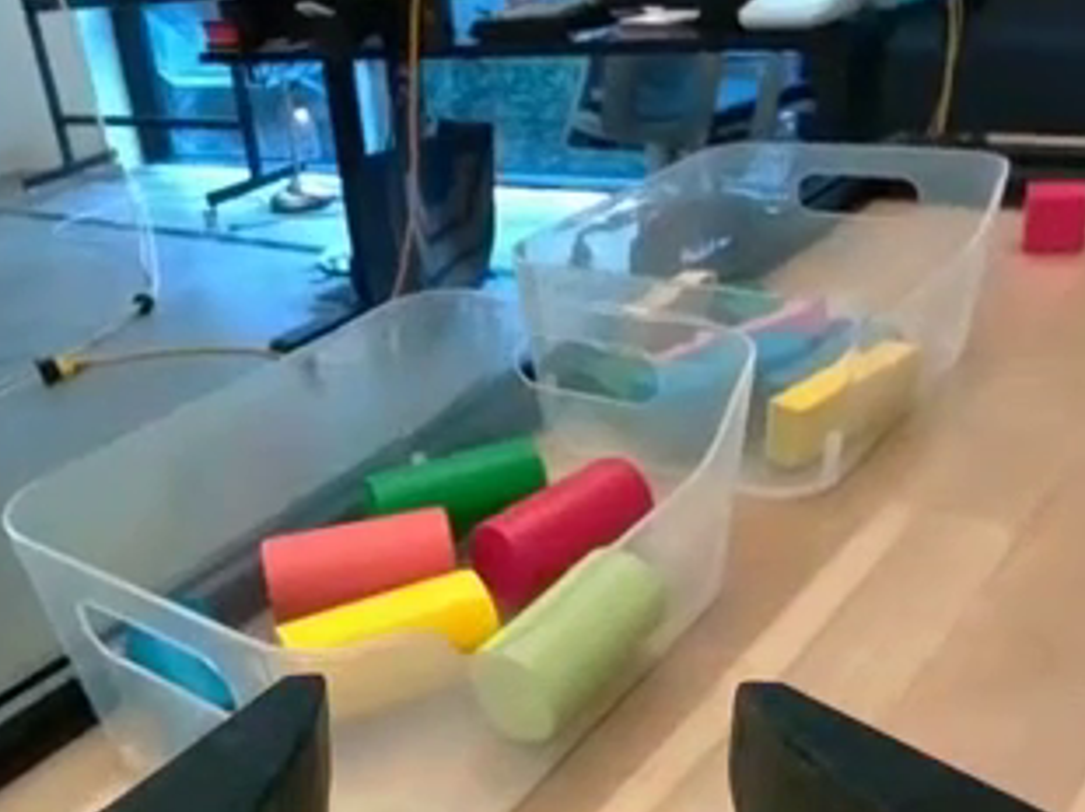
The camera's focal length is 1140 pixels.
Prompt: Two claims: the green cylinder at <558, 652> is to the left of the orange cylinder at <334, 565>, or the green cylinder at <558, 652> is to the right of the orange cylinder at <334, 565>, from the camera's view. Which direction appears in the true claim: right or left?
A. left B. right
Response: B

Prompt: If I stand where the camera is, which way do I move my hand to go from the orange cylinder at <334, 565> to the red cube at <1058, 201>, left or right?
A. right B. left
Response: A

Prompt: Assuming x increases rightward, does the red cube at <1058, 201> have a smaller x-coordinate than the image's centre pixel?
A. yes B. no
Response: B

Prompt: In a re-render with exponential distance fog, which would show stronger contrast, the orange cylinder at <334, 565> or the red cube at <1058, 201>?
A. the orange cylinder B. the red cube
Response: A

Prompt: Scanning the photo bottom row first and moving up, which gets encountered earlier, the red cube at <1058, 201> or the green cylinder at <558, 652>?
A. the green cylinder B. the red cube
Response: A

Prompt: A scan reads the image's pixels row by row starting from the bottom. Which does it reach first, the red cube at <1058, 201> or the green cylinder at <558, 652>?
A. the green cylinder B. the red cube
Response: A

